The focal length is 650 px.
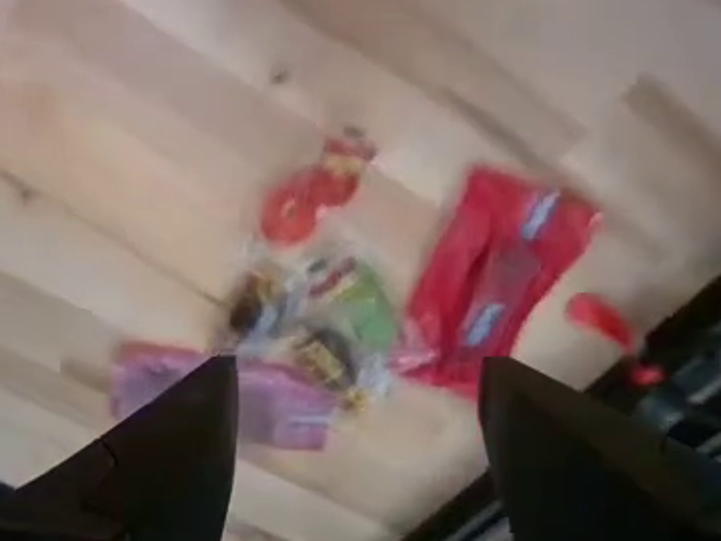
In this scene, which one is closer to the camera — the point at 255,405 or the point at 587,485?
the point at 587,485

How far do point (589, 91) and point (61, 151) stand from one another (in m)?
0.205

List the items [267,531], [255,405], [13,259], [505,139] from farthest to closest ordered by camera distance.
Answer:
[267,531] → [255,405] → [13,259] → [505,139]

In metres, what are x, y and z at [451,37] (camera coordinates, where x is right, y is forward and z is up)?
(0.032, 0.236, 0.083)

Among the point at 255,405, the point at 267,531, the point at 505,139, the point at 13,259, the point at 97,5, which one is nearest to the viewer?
the point at 97,5

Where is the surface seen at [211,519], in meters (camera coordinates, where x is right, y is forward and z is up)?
(-0.020, 0.084, -0.033)

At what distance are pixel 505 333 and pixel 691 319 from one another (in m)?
0.080

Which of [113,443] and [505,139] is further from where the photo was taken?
[505,139]

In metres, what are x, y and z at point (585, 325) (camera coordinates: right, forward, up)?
(0.102, 0.305, -0.025)

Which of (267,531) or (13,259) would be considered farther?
(267,531)

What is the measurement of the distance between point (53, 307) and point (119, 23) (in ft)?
0.445

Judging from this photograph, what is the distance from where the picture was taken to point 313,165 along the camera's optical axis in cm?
26.0

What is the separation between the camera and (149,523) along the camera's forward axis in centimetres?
5.9

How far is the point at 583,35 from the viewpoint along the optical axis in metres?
0.238

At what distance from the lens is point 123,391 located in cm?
32.0

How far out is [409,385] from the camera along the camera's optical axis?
0.321 m

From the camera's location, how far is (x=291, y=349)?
307mm

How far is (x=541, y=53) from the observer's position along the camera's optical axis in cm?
24.0

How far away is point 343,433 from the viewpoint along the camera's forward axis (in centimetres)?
33.8

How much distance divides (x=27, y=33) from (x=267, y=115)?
91 mm

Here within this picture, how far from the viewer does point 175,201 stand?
26.6 centimetres

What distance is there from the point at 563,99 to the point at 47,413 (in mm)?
287

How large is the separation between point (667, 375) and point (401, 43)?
18.8 centimetres
